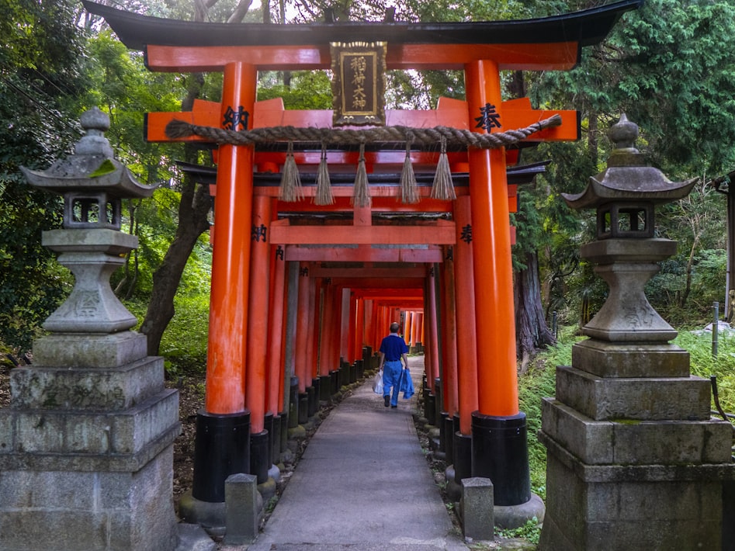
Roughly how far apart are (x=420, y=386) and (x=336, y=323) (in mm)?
4722

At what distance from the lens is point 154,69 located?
5.68m

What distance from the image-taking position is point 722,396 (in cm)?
722

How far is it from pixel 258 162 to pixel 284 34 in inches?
75.0

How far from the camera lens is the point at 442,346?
24.3 feet

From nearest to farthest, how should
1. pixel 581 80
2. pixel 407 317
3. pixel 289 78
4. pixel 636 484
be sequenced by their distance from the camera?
1. pixel 636 484
2. pixel 581 80
3. pixel 289 78
4. pixel 407 317

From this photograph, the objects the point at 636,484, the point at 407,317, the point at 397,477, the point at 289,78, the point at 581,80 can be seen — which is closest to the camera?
the point at 636,484

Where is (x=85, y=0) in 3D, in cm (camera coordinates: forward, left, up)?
(495, 271, 264)

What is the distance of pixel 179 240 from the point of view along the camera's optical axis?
9694 millimetres

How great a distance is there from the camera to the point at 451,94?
394 inches

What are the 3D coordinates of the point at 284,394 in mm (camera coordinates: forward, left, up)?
(7565, 1217, -1743)

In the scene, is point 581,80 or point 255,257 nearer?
point 255,257

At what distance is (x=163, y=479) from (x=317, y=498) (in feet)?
7.85

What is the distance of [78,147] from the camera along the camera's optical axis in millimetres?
3825

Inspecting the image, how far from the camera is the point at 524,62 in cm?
552

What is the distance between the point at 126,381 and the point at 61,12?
247 inches

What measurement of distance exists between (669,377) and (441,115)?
3377 millimetres

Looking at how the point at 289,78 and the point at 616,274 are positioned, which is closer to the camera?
the point at 616,274

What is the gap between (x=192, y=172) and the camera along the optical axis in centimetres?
635

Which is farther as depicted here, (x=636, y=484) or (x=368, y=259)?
(x=368, y=259)

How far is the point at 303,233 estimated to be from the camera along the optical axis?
5.93m

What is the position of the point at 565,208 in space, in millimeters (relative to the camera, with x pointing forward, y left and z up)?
(9990, -3796, 1288)

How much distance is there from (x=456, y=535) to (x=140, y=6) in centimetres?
1598
